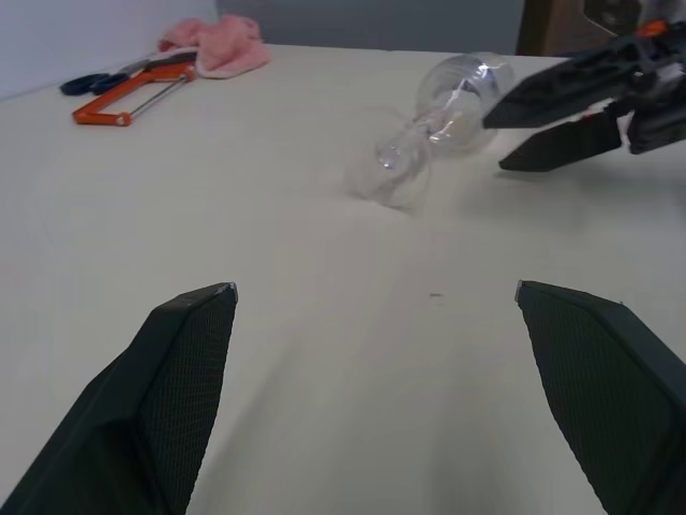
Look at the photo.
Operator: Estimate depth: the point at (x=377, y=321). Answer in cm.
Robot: 21.1 cm
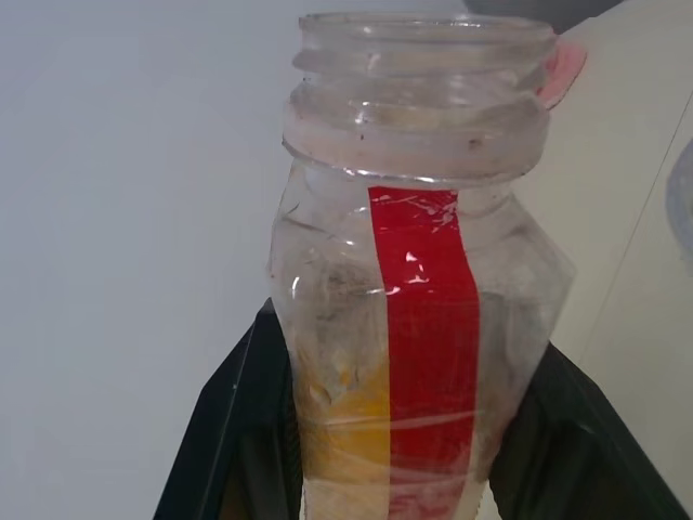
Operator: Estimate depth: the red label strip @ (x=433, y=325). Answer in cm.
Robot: 5.8 cm
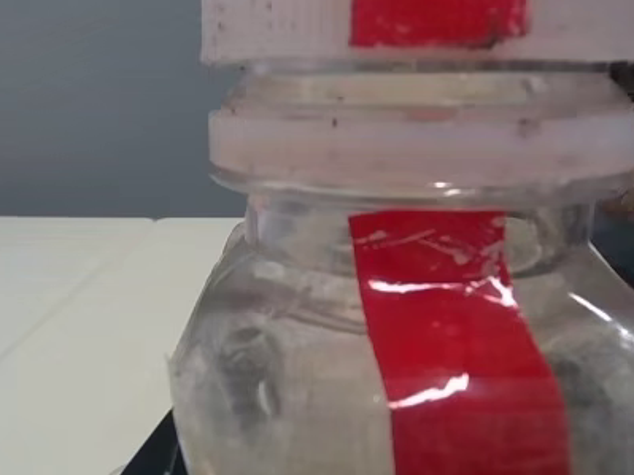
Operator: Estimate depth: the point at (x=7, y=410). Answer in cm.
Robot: 32.0 cm
